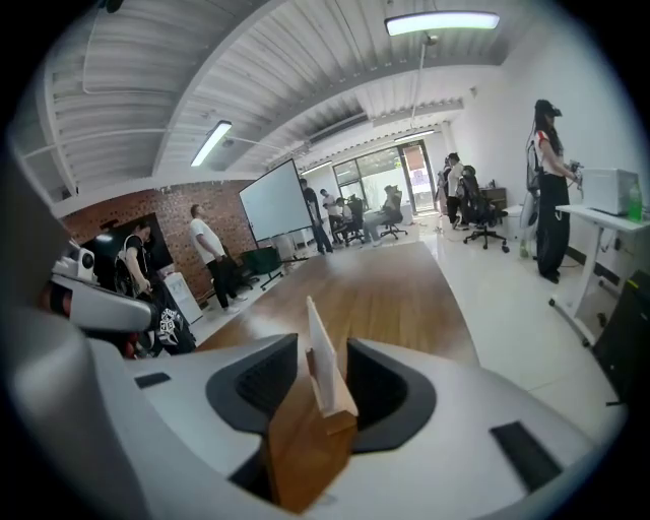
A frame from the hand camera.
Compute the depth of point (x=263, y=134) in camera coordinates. 8.1 ft.
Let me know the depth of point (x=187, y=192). 8.1 ft.
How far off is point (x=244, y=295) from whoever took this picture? 8.9 ft.
